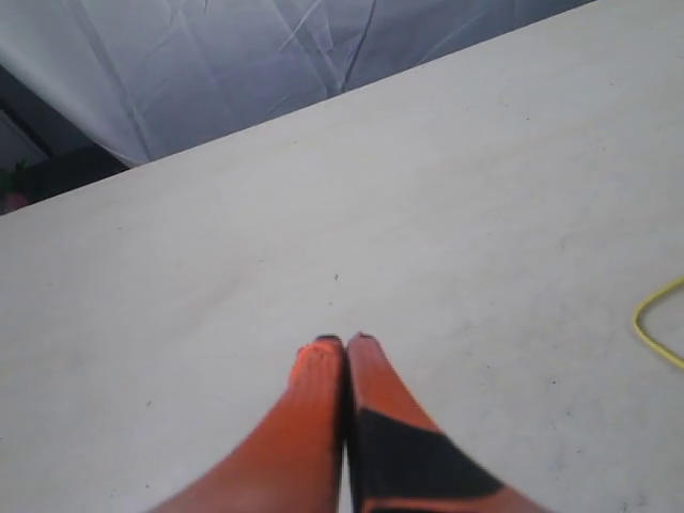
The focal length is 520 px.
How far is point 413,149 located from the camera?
0.545 meters

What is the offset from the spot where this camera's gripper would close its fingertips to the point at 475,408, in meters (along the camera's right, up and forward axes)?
(0.098, -0.098, 0.272)

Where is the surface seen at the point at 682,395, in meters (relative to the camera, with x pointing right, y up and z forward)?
(0.239, -0.114, 0.370)

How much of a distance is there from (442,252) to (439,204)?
5.3 cm

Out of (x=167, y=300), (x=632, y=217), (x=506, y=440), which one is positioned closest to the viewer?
(x=506, y=440)

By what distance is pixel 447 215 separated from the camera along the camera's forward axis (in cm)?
49.1

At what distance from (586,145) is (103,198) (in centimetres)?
50.8

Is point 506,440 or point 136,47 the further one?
point 136,47

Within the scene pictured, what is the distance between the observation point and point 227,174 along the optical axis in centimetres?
57.5

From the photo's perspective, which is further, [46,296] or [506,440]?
[46,296]

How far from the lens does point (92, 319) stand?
1.648 ft

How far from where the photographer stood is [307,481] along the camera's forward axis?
0.212 ft

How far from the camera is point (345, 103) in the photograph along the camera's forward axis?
60.4cm

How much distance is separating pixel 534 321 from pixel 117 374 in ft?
1.169

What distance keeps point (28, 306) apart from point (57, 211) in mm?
119

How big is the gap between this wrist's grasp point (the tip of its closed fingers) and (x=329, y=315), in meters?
0.339

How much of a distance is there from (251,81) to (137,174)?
18.9 centimetres

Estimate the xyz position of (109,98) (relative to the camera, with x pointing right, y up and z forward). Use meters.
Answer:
(-0.268, 0.156, 0.619)

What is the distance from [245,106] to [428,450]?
2.209 feet

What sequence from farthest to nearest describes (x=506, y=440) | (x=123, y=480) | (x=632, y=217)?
(x=632, y=217) → (x=123, y=480) → (x=506, y=440)

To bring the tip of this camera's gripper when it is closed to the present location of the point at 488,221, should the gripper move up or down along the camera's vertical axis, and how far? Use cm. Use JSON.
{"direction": "up", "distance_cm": 4.2}

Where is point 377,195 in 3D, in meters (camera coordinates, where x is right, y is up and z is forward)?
(0.038, 0.037, 0.520)

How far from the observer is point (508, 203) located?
48.5 centimetres

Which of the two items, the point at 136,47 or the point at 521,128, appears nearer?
the point at 521,128

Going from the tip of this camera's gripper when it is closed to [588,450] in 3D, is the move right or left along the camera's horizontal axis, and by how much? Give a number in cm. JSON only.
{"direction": "right", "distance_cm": 16.8}

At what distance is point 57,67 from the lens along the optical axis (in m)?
0.573

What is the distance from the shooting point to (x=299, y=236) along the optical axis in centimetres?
51.0
